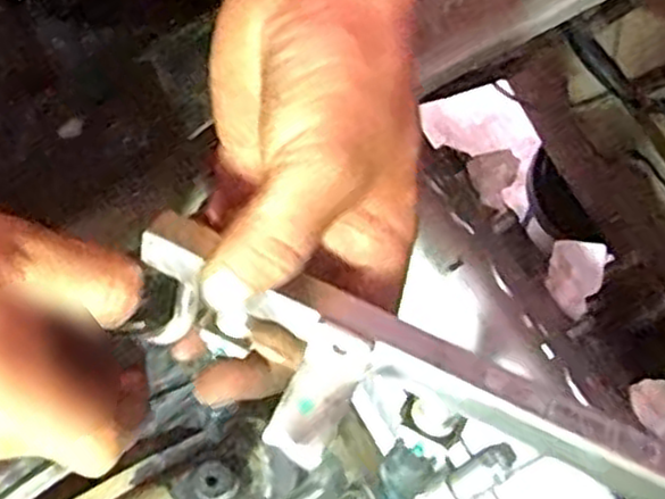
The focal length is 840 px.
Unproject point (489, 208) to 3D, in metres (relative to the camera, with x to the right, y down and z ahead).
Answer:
(0.090, -0.024, 0.483)

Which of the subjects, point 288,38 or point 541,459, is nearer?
point 288,38

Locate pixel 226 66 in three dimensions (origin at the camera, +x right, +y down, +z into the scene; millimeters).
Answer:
(-37, -64, 290)

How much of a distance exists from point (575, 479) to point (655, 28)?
36.7 cm

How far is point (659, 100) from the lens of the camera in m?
0.621

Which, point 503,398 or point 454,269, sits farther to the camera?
point 454,269

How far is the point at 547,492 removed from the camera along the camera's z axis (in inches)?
15.08

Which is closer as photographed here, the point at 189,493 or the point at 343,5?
the point at 343,5

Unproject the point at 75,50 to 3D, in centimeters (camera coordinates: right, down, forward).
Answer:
(-15.2, -11.7, 48.7)

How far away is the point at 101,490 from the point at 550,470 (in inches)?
7.90

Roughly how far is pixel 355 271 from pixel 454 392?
0.178 feet

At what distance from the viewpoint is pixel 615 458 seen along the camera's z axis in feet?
0.842

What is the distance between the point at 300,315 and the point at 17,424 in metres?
0.092

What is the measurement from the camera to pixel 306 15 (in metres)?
0.256

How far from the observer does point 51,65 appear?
484 millimetres

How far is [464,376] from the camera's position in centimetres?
26.6

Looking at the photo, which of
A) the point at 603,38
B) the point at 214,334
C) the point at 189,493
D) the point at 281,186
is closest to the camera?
the point at 281,186

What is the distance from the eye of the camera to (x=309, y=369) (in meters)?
0.272

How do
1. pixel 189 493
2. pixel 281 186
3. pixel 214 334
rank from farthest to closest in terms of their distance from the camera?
pixel 189 493, pixel 214 334, pixel 281 186

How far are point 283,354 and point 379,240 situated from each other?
0.050 m

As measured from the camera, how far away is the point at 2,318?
26.0 centimetres

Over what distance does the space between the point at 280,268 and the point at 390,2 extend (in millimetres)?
90

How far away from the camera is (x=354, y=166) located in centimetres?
25.0
